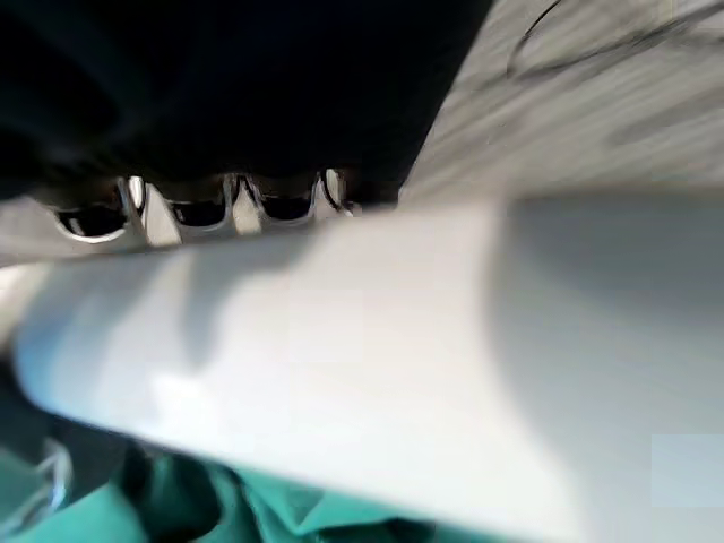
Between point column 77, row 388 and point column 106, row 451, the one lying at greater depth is point column 106, row 451.
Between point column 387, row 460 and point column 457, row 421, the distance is 1.6 centimetres.
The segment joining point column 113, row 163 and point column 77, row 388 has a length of 6.6 centimetres.
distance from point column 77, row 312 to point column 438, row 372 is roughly 9.9 centimetres
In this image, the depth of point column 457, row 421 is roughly 6.2 centimetres.
